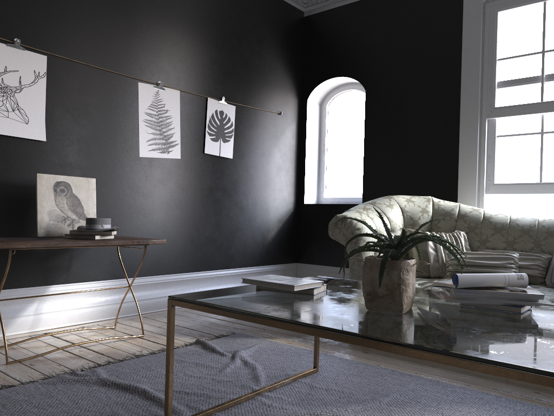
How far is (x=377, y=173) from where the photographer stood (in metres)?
5.42

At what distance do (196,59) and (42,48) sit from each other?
60.2 inches

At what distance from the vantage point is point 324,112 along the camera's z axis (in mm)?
6254

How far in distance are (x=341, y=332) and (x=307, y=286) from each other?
634mm

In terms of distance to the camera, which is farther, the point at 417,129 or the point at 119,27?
the point at 417,129

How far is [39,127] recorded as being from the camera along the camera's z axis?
141 inches

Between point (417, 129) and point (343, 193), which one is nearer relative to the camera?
point (417, 129)

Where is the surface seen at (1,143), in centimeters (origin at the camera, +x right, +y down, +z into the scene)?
(-195, -52, 340)

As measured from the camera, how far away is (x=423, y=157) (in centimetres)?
509

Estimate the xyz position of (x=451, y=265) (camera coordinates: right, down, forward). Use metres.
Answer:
(1.33, 0.37, 3.66)

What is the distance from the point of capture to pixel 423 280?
3.66 metres

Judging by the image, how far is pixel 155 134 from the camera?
440 centimetres

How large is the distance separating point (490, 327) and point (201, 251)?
3.64 metres

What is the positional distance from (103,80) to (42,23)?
1.95 feet

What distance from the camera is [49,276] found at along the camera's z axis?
3.68m

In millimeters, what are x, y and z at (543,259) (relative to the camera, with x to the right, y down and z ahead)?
(2012, 313, 3614)

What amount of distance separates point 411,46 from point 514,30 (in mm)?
1058

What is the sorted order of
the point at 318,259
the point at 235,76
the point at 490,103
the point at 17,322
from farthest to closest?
the point at 318,259, the point at 235,76, the point at 490,103, the point at 17,322

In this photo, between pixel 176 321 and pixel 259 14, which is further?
pixel 259 14

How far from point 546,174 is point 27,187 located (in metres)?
4.35

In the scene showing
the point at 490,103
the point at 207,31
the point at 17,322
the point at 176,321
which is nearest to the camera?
the point at 17,322

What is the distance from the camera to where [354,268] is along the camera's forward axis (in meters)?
3.70

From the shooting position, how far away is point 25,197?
353 centimetres
